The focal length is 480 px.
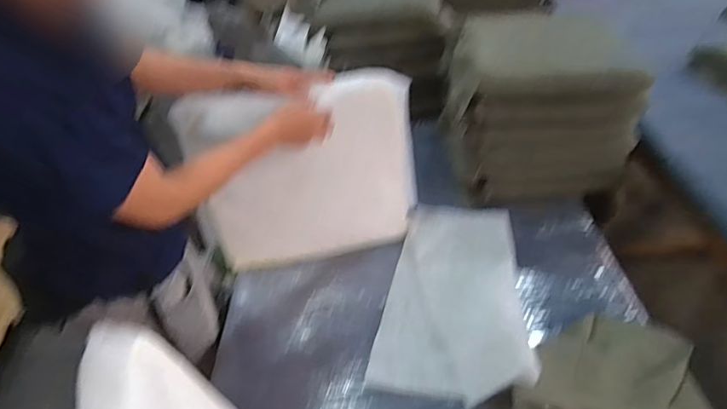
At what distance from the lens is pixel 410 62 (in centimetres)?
151.2

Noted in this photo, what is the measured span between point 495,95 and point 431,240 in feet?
1.188

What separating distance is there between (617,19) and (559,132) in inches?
47.97

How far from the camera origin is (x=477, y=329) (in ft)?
3.047

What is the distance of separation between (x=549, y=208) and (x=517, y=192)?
0.326ft

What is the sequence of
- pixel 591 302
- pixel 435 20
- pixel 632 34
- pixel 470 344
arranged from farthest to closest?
pixel 632 34 > pixel 435 20 > pixel 591 302 > pixel 470 344

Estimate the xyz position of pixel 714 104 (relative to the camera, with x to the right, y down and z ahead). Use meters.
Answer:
(1.090, -0.310, 1.480)

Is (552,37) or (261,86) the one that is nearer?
(261,86)

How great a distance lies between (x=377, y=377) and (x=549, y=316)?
0.410 meters

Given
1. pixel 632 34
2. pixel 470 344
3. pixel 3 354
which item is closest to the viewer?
pixel 470 344

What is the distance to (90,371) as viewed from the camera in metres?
0.509

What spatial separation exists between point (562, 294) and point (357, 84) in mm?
651

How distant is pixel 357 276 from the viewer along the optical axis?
1126 mm

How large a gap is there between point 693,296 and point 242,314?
1465 millimetres

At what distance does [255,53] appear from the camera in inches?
76.36

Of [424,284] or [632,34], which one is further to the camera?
[632,34]

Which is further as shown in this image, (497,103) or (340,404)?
(497,103)

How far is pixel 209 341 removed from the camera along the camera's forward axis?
1027mm

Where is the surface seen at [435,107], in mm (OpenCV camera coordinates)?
(233, -313, 1569)

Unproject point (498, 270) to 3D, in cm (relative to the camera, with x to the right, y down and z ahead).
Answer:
(29.0, 14.3, 102.6)

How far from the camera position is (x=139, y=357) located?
53.5 centimetres

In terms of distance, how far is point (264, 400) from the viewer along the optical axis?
940 mm

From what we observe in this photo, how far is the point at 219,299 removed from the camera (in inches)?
48.34
